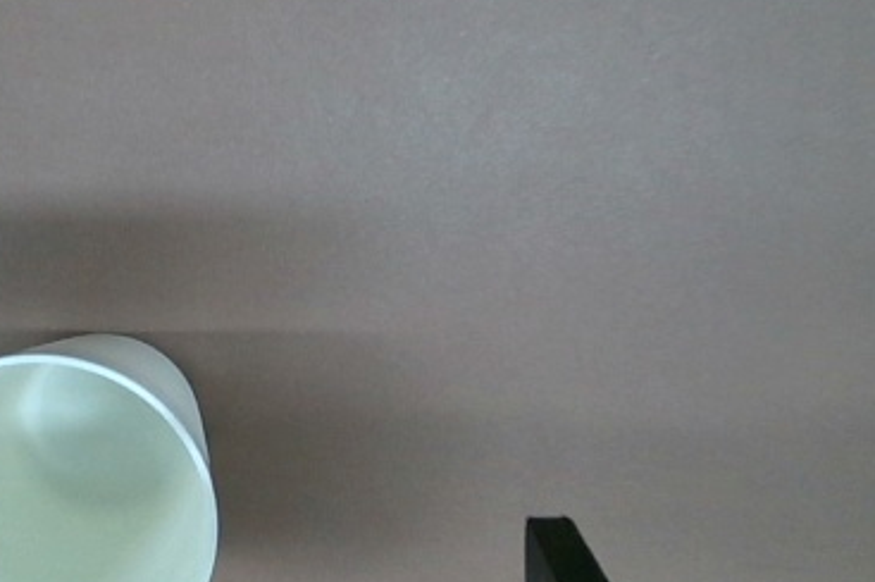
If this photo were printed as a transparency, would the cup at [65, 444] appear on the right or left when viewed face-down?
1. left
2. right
2. right
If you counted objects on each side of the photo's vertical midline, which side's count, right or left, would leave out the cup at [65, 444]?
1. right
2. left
1. right
